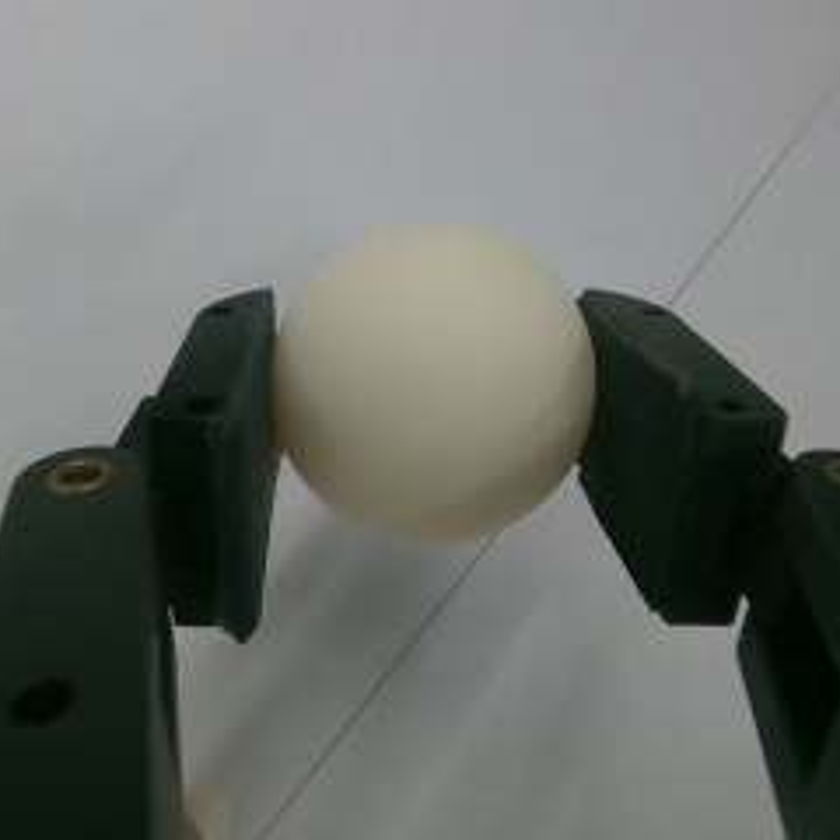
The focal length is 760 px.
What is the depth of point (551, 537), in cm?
14.5
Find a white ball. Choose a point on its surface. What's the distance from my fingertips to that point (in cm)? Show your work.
Where the fingertips would meet: pixel (411, 387), depth ~ 10.8 cm
White ball: pixel (432, 463), depth ~ 9.8 cm
Ahead = object depth - fingertip depth = 9.8 - 10.8 = -1.0 cm
Right of the fingertips ~ 0.2 cm
Down from the fingertips ~ 1.0 cm
Distance = sqrt(ahead**2 + right**2 + down**2) = sqrt((-1.0)**2 + 0.2**2 + 1.0**2) = 1.4 cm
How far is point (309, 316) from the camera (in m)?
0.101
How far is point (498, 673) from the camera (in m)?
0.133
